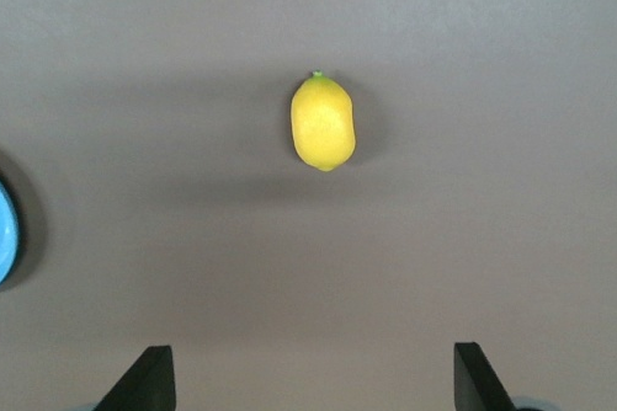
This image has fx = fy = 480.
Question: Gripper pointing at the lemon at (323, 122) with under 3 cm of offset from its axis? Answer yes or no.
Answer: No

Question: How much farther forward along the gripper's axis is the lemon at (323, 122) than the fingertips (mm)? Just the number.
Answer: 267

